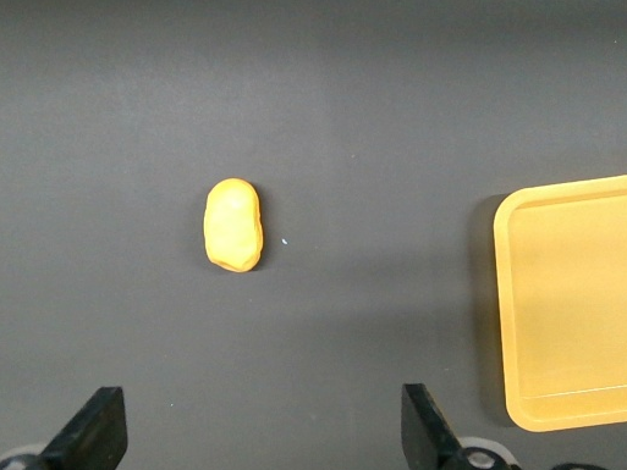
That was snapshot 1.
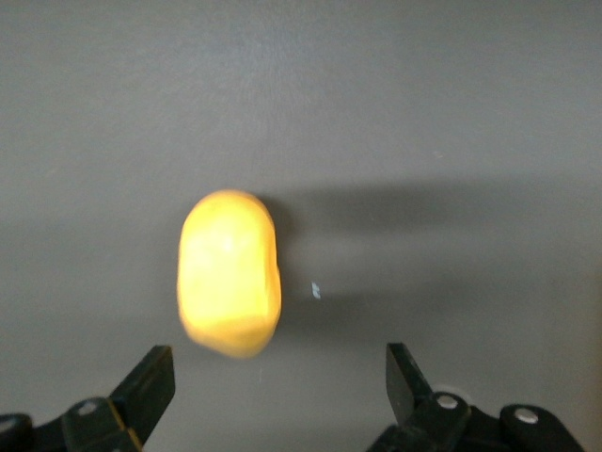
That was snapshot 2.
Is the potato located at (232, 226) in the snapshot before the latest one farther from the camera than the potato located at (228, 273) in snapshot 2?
Yes.
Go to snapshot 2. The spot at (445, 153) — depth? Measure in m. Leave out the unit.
0.22
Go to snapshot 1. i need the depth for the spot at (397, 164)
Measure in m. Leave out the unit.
0.50
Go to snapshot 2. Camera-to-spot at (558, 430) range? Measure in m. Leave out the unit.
0.09
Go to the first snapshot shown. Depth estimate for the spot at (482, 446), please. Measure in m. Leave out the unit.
0.54
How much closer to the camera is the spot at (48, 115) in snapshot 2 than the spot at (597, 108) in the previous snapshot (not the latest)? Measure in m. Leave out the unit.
0.28
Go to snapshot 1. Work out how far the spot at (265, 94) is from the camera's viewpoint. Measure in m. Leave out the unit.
0.48
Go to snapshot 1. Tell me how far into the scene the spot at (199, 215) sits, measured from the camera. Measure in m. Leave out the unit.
0.49
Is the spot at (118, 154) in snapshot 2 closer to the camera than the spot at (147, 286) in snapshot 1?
Yes.
